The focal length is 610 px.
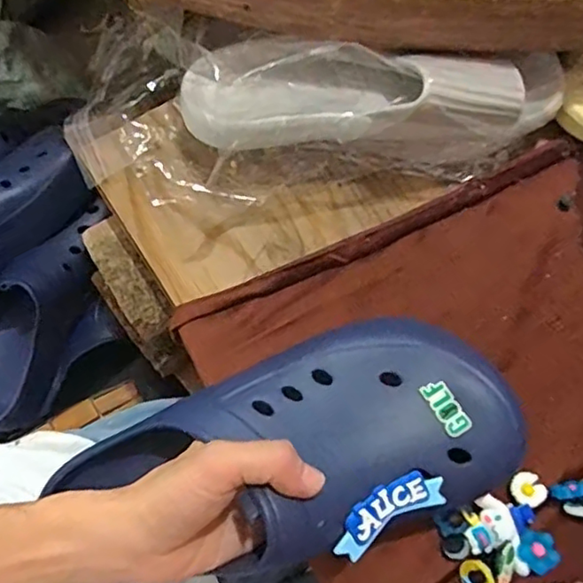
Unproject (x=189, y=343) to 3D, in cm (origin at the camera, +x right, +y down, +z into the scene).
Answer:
(-7.0, 3.6, 41.9)

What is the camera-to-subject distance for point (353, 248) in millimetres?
433

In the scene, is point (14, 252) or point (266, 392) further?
point (14, 252)

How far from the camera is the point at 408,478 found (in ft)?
1.039

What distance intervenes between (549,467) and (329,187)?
9.46 inches

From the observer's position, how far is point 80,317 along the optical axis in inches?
25.83

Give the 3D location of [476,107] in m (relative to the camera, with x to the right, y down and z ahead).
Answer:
(0.119, -0.119, 0.395)

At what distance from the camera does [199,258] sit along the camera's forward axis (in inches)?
17.10

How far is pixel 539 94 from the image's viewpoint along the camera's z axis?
422mm

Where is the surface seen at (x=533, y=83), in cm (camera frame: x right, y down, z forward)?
(16.6, -14.2, 41.8)

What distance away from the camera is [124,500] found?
292 mm

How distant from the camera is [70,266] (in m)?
0.635

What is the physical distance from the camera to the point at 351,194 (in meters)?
0.452

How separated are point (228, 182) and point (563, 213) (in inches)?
9.74

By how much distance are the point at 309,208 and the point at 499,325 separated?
0.514ft

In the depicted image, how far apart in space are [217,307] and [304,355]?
0.086 meters

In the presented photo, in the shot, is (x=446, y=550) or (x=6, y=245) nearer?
(x=446, y=550)

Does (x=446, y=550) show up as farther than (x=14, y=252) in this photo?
No

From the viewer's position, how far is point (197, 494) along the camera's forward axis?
0.921 feet

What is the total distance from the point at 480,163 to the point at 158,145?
0.789 feet

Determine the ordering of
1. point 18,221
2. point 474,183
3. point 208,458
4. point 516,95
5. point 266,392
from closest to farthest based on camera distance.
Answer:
point 208,458, point 266,392, point 516,95, point 474,183, point 18,221

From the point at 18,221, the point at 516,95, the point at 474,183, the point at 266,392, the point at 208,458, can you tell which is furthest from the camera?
the point at 18,221

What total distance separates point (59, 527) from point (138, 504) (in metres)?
0.040
